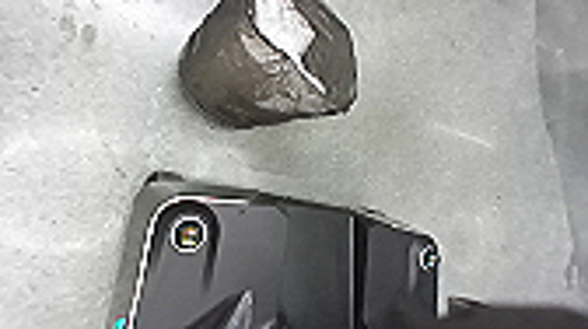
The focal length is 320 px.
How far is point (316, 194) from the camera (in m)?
0.948
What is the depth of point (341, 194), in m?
0.998
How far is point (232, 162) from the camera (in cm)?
81.2
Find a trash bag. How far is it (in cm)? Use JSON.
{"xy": [232, 82], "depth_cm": 59.1}
